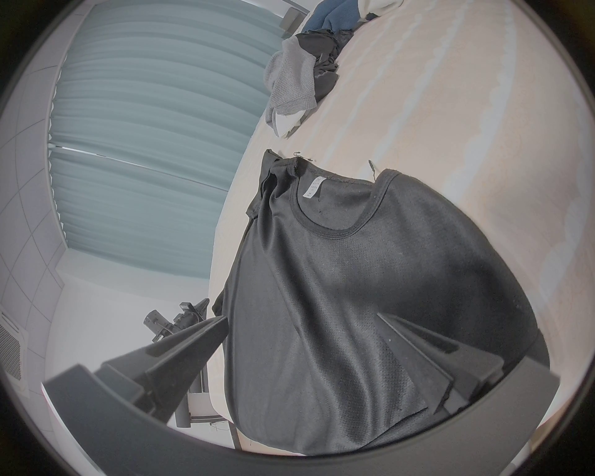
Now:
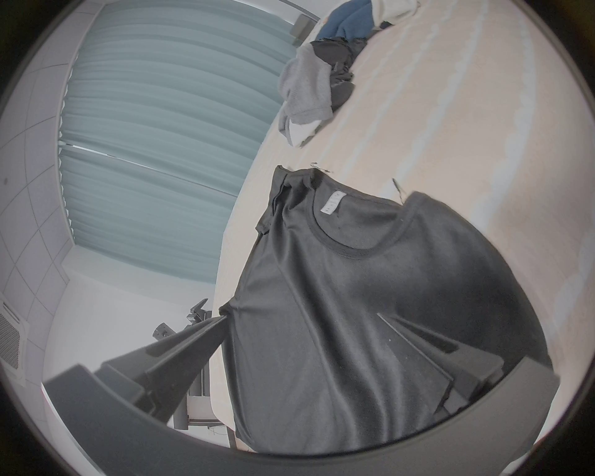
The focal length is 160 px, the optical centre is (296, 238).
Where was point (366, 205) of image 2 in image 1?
[344, 187]
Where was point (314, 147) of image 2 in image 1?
[298, 136]
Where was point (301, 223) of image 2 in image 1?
[286, 210]
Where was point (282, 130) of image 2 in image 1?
[269, 122]
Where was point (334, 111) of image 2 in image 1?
[318, 101]
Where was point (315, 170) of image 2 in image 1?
[298, 159]
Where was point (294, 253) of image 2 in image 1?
[279, 239]
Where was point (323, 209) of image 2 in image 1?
[305, 194]
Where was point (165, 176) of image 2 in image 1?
[156, 173]
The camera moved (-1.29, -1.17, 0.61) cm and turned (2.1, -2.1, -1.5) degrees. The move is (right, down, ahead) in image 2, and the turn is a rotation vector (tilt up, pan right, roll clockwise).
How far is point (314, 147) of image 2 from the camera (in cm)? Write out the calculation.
In image 1: (298, 136)
Lens distortion: too large to triangulate
Depth by eye ≈ 27.6 cm
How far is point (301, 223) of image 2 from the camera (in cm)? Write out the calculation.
In image 1: (286, 210)
Lens distortion: small
Without the rotation = (286, 210) rotated by (-2.1, 2.1, 1.5) degrees = (293, 216)
Parallax in x = 293 - 301 = -8 px, too small to triangulate
Depth by eye ≈ 23.2 cm
